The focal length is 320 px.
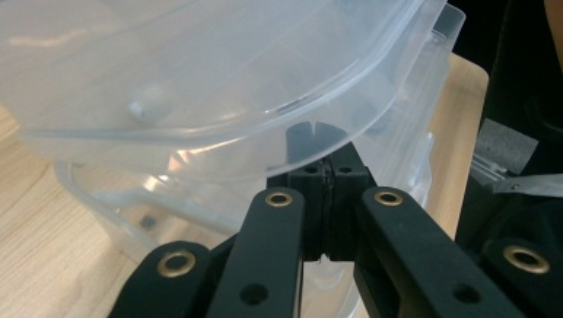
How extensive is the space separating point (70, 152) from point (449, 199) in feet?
1.251

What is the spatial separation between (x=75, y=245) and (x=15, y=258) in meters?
0.037

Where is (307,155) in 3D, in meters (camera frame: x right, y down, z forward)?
(0.008, -0.001, 0.102)

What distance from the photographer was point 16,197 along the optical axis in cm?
26.2

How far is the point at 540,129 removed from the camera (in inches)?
16.47

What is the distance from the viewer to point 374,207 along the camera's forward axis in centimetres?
7.3

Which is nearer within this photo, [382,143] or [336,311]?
[336,311]

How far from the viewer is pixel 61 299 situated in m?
0.227

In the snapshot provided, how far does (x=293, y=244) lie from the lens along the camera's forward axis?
0.063 m

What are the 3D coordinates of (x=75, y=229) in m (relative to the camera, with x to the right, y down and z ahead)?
(-0.164, 0.056, 0.255)

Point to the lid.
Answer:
[200, 73]

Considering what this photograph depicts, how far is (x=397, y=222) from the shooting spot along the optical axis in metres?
0.068

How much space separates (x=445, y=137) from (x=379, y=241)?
1.285 feet

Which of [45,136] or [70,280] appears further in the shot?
[45,136]

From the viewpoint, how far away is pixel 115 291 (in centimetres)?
23.6

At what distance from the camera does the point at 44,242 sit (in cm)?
24.6

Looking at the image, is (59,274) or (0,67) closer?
(59,274)

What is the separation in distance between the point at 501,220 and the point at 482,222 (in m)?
0.019
